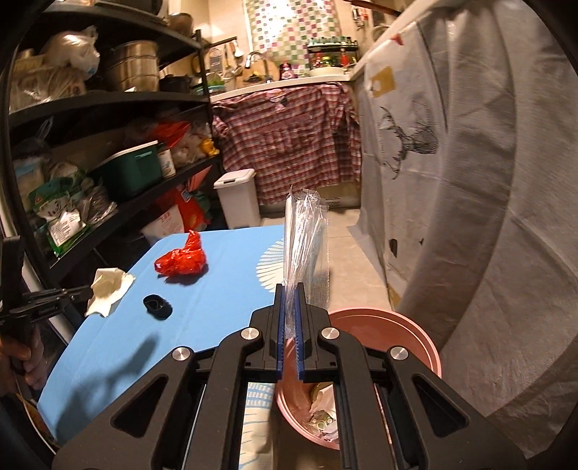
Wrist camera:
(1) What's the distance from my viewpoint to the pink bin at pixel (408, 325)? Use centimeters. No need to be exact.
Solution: 31 cm
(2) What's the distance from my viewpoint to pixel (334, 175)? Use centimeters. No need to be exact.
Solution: 120 cm
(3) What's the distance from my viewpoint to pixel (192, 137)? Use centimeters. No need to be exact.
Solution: 109 cm
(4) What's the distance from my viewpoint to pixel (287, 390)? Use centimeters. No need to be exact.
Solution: 28 cm
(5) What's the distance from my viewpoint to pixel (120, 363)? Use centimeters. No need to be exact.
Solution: 25 cm
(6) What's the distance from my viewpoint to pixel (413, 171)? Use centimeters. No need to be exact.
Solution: 41 cm
